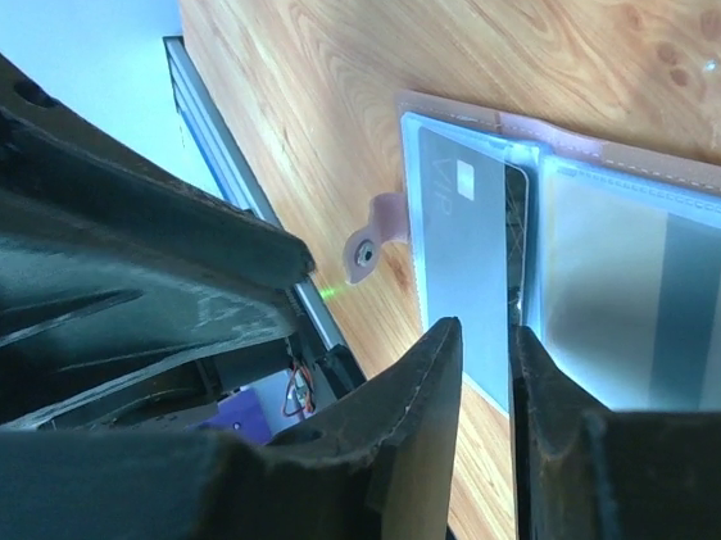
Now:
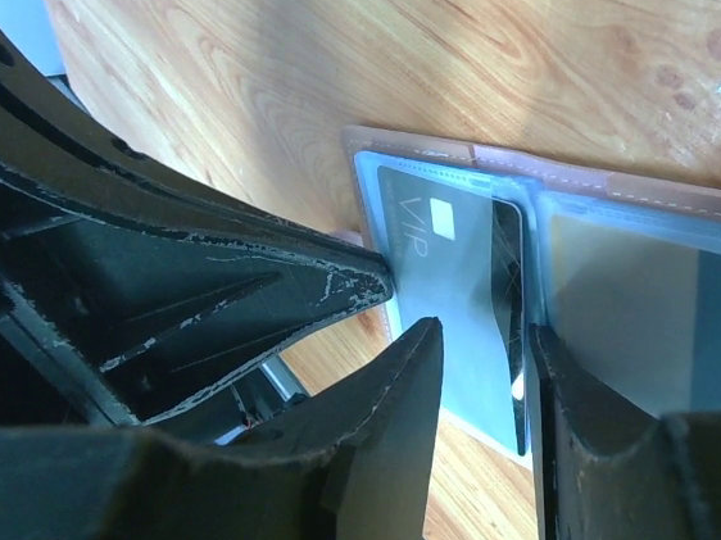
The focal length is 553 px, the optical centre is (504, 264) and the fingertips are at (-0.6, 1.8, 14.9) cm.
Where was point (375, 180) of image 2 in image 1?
[416, 140]
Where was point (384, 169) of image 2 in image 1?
[423, 131]
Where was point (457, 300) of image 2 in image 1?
[470, 256]
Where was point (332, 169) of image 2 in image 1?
[386, 131]
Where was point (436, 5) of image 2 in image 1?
out of view
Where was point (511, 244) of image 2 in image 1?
[517, 205]
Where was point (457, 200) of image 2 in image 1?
[478, 162]
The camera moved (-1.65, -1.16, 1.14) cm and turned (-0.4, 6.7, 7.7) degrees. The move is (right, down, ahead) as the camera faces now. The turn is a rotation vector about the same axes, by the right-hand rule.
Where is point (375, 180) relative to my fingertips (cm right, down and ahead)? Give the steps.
Same point in image 1: (416, 140)
Lens distortion: small
Without the rotation = (416, 140) rotated by (0.4, -6.7, -7.7) degrees = (331, 150)
Shift in x = 331 - 375 = -44 px
Pixels from centre = 331 - 504 = -173 px
Depth = (focal length × move right - pixels from centre × move ahead) / shift = (553 × (-1.65) - (-173) × 1.14) / (-44) = (-912.45 - (-197.22)) / (-44) = -715.23 / (-44) = 16.3 cm
Right of the camera = (x - centre x) × depth / focal length = (375 - 504) × 16.3 / 553 = -3.8 cm
Down from the camera = (y - centre y) × depth / focal length = (180 - 264) × 16.3 / 553 = -2.5 cm
Offset = (right, down, depth) - fingertips = (-3.8, -2.5, 16.3) - (-0.6, 1.8, 14.9) = (-3.2, -4.3, 1.4) cm
Between the fingers? no
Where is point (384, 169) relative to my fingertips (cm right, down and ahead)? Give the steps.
Same point in image 1: (423, 131)
Lens distortion: small
Without the rotation = (423, 131) rotated by (0.4, -6.7, -7.7) degrees = (337, 140)
Shift in x = 337 - 384 = -47 px
Pixels from centre = 337 - 504 = -167 px
Depth = (focal length × move right - pixels from centre × move ahead) / shift = (553 × (-1.65) - (-167) × 1.14) / (-47) = (-912.45 - (-190.38)) / (-47) = -722.07 / (-47) = 15.4 cm
Right of the camera = (x - centre x) × depth / focal length = (384 - 504) × 15.4 / 553 = -3.3 cm
Down from the camera = (y - centre y) × depth / focal length = (169 - 264) × 15.4 / 553 = -2.6 cm
Offset = (right, down, depth) - fingertips = (-3.3, -2.6, 15.4) - (-0.6, 1.8, 14.9) = (-2.7, -4.4, 0.5) cm
Between the fingers? no
